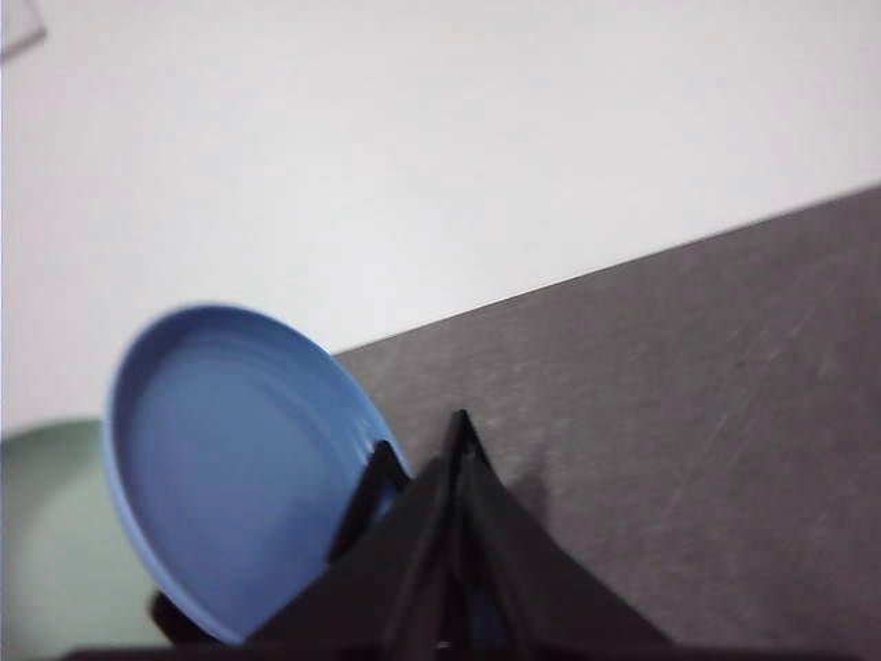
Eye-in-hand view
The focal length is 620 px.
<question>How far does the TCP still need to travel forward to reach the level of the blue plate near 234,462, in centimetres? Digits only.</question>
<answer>18.0</answer>
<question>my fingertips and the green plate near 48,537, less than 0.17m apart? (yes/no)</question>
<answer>No</answer>
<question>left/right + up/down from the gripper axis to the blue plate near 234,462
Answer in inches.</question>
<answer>left by 4.6 and down by 4.5</answer>
